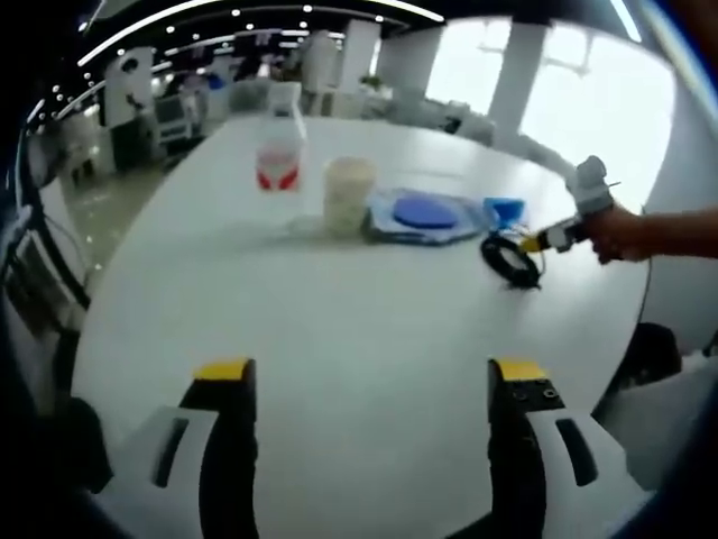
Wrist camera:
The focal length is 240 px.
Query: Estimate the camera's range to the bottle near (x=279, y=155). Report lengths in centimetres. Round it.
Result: 21 centimetres
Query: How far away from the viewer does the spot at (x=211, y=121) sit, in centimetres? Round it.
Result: 245 centimetres
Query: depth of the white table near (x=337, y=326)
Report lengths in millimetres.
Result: 201 millimetres
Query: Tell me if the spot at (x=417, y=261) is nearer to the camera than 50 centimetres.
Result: yes
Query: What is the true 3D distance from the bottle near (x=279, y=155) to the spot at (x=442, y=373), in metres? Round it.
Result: 0.26 metres
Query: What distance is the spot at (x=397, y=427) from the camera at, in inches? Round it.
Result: 6 inches
